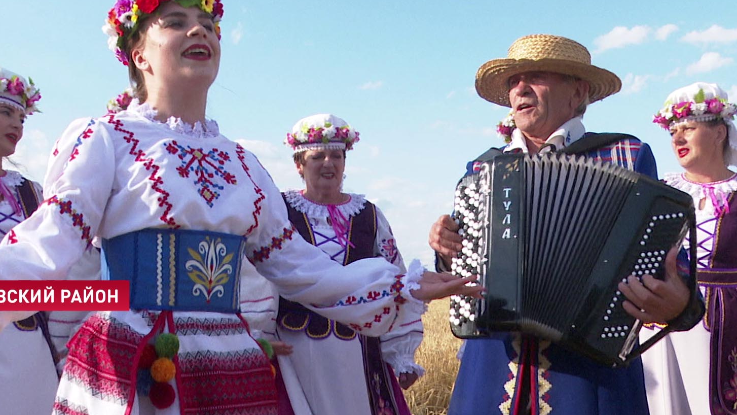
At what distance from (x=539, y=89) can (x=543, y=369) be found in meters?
1.07

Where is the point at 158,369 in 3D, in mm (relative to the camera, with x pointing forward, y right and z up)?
(2183, -570, -438)

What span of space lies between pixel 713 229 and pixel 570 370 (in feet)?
7.34

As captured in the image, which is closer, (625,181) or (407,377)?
(625,181)

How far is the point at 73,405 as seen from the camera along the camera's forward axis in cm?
230

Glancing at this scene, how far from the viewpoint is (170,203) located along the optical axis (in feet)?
7.57

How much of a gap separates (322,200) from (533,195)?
236cm

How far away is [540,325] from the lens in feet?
8.86

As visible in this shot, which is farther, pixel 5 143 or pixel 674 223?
pixel 5 143

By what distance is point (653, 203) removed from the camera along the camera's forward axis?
8.75ft

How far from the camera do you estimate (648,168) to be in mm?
2980

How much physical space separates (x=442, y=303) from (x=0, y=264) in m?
22.9

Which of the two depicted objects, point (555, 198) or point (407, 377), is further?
point (407, 377)

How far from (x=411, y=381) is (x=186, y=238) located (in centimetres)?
255

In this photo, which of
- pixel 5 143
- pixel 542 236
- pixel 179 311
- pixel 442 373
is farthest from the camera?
pixel 442 373

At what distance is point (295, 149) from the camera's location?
17.4ft

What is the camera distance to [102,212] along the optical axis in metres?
2.35

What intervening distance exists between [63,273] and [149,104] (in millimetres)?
656

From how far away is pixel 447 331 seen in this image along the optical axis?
1131 centimetres

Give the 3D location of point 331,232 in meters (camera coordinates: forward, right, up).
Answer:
(4.77, -0.22, -0.15)

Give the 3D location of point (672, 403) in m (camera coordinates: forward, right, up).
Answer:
(4.44, 1.65, -1.06)

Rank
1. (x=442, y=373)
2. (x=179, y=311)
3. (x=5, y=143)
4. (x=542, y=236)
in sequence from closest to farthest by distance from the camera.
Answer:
(x=179, y=311)
(x=542, y=236)
(x=5, y=143)
(x=442, y=373)

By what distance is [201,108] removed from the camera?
2653mm
